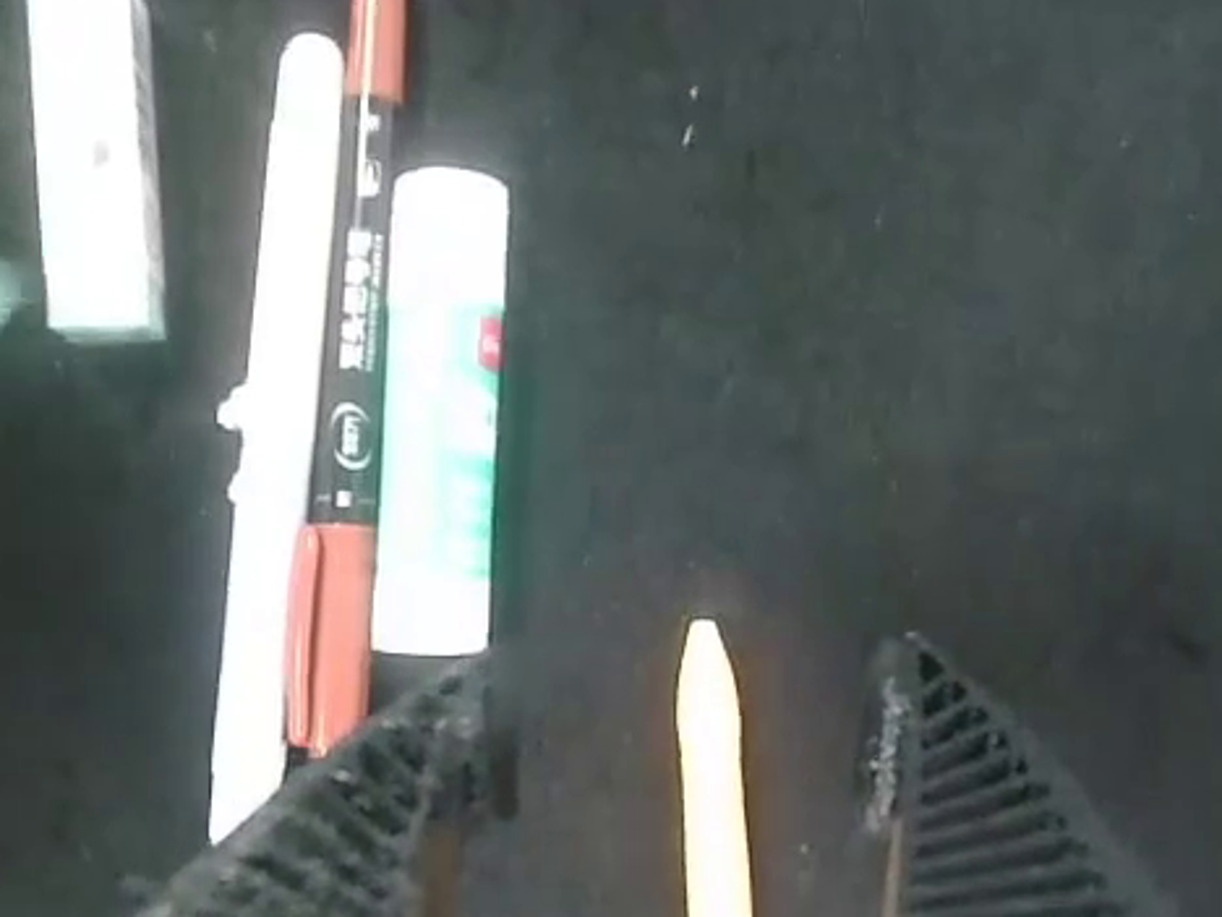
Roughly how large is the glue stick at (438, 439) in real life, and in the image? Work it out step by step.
Physical span ~ 8.1 cm
Edges: (429, 653), (451, 167)
Apparent span = sqrt((451 - 429)**2 + (653 - 167)**2) = 486 px
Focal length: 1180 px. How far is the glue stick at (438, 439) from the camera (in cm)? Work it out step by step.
Depth = focal length * physical span / apparent span = 1180 * 8.1 / 486 = 19.7 cm
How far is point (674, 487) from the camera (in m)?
0.22
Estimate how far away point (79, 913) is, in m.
0.20
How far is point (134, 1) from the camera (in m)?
0.20
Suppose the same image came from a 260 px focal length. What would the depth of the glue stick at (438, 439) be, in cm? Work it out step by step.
Depth = focal length * physical span / apparent span = 260 * 8.1 / 486 = 4.3 cm
